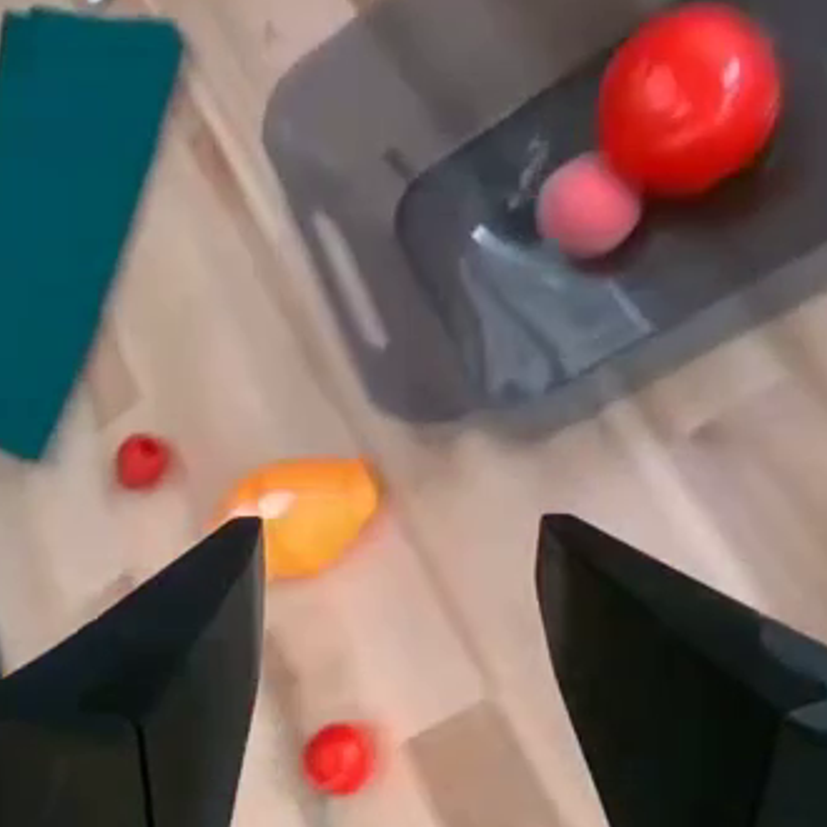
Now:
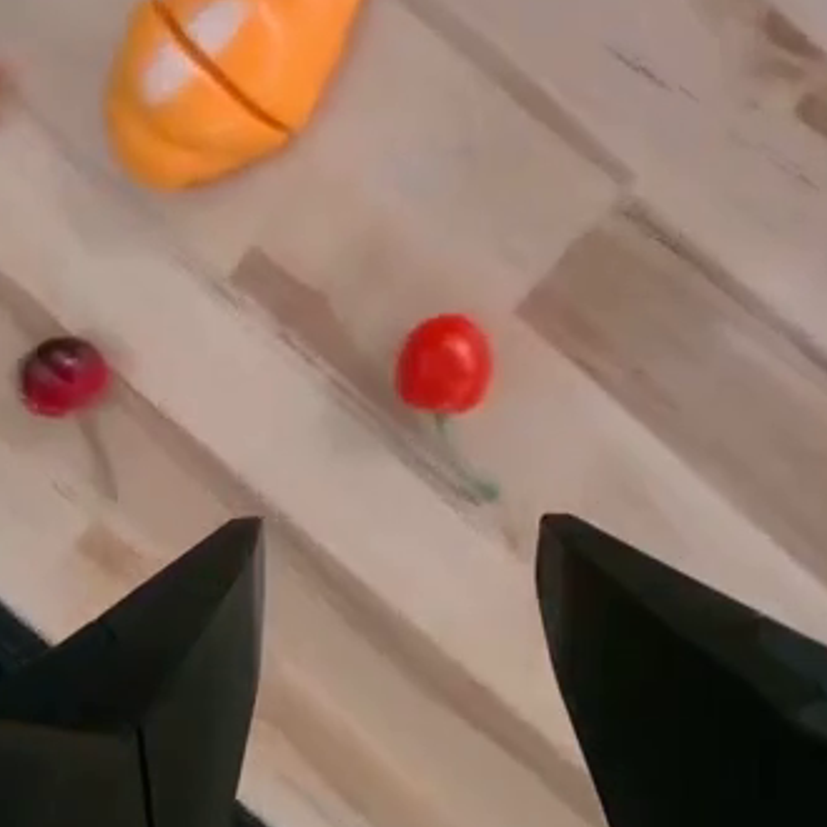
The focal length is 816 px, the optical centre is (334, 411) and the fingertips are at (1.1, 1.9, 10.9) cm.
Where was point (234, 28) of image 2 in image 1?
[281, 510]
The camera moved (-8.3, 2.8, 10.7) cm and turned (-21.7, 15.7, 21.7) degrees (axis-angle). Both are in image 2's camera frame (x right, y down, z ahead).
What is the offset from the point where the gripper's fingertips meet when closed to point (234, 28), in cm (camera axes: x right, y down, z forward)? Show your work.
Match in image 1: (281, 510)
Lens distortion: small
Corrected for the turn = (281, 510) rotated by (21.7, -15.7, -21.7) degrees = (29, 258)
Disparity in y = 258 - 28 = 230 px
Pixels from centre = 258 - 411 = -153 px
Depth = (focal length * move down - pixels from centre * move ahead) / disparity = (816 * 2.8 - (-153) * 10.7) / 230 = (2284.8 - (-1637.1)) / 230 = 3921.9 / 230 = 17.1 cm
Right of the camera = (x - centre x) * depth / focal length = (234 - 334) * 17.1 / 816 = -2.1 cm
Down from the camera = (y - centre y) * depth / focal length = (28 - 411) * 17.1 / 816 = -8.0 cm
From the fingertips = (right, down, depth) - fingertips = (-2.1, -8.0, 17.1) - (1.1, 1.9, 10.9) = (-3.2, -9.9, 6.2) cm
Between the fingers? no
